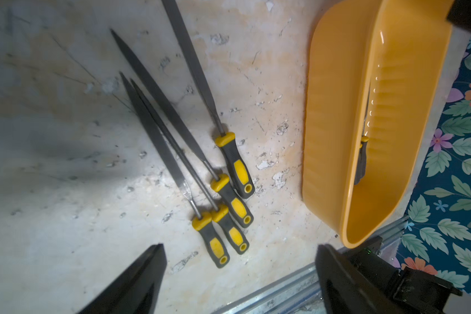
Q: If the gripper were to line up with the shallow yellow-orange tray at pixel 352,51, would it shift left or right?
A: right
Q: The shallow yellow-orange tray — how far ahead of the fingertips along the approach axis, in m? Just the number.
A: 0.101
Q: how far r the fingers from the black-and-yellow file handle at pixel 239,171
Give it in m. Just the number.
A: 0.072
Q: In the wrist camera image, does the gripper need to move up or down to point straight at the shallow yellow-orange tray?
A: up
